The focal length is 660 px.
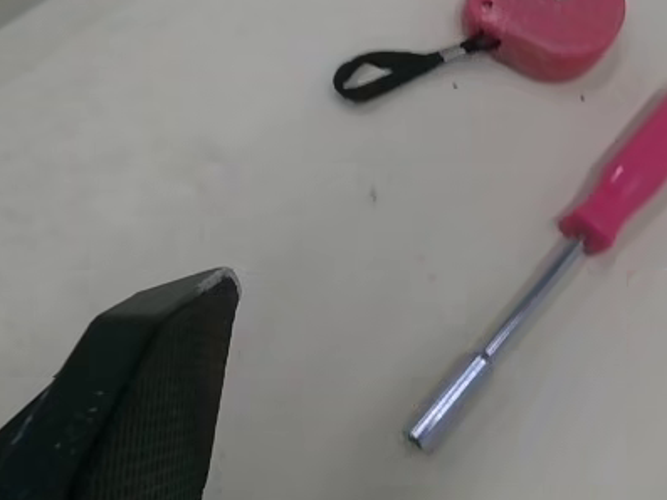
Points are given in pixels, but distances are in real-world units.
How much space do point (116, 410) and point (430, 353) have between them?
154mm

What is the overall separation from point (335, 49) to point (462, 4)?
5.8cm

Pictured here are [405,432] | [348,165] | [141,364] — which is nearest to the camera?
[141,364]

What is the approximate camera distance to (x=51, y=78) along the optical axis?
0.223 m

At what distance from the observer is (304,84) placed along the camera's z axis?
23.6cm

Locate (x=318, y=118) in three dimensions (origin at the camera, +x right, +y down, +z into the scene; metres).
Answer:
(-0.005, -0.046, 0.232)

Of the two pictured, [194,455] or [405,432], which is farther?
[405,432]

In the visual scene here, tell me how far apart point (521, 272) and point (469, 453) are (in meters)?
0.064

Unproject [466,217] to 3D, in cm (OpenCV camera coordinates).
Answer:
(4.6, -1.1, 22.6)

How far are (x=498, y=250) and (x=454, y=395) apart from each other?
54 millimetres

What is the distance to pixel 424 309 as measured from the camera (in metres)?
0.213

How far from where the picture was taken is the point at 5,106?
218mm

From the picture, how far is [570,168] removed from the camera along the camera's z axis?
23.8 cm

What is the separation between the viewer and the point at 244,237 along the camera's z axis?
0.702 feet

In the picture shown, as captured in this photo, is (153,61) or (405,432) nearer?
(405,432)

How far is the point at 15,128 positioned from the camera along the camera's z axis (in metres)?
0.217

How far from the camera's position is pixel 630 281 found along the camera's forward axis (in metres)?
0.224

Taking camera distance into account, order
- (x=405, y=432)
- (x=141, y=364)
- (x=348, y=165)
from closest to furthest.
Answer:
(x=141, y=364)
(x=405, y=432)
(x=348, y=165)

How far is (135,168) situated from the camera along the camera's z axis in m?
0.217

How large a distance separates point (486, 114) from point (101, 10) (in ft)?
0.459

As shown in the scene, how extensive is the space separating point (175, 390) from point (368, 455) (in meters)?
0.128

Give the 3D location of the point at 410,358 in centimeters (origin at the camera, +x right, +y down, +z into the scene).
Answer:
(2.5, 3.4, 20.7)

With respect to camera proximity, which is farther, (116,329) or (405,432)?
(405,432)
